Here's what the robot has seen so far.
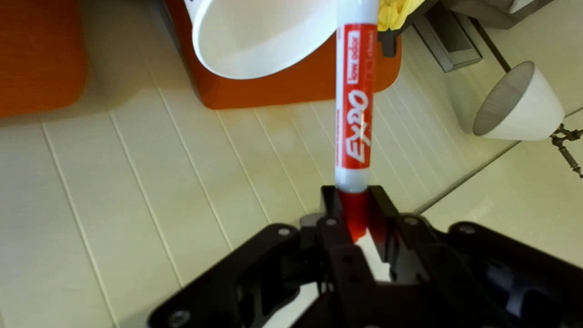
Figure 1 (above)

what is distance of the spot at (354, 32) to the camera 5.5 inches
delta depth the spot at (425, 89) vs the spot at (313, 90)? 19.2 inches
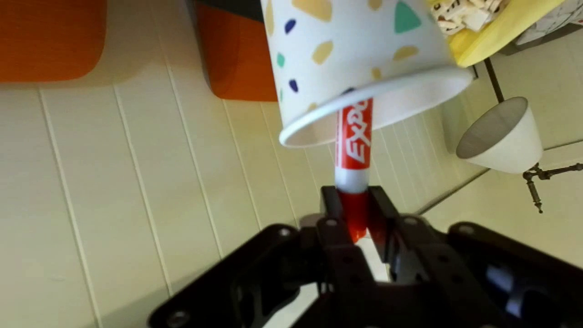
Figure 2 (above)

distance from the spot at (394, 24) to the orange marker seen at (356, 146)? 2.2 inches
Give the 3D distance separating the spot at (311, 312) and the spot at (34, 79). 15.1 inches
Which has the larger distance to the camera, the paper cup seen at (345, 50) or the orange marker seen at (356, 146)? the orange marker
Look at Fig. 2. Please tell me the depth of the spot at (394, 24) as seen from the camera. 5.0 inches
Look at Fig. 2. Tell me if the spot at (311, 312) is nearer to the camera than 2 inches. no
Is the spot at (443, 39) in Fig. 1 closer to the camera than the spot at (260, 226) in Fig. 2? no
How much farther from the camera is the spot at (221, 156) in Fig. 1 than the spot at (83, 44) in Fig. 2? 8.6 inches
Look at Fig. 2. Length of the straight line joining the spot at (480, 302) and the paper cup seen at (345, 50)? 3.7 inches
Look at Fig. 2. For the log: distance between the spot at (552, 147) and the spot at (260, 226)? 69.0 inches
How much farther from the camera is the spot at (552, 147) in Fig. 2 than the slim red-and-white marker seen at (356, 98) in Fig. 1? 59.2 inches
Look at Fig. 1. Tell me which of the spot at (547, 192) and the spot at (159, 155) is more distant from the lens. the spot at (547, 192)
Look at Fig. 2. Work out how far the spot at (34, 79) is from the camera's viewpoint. 13.2 inches
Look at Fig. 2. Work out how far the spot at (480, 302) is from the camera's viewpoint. 3.1 inches
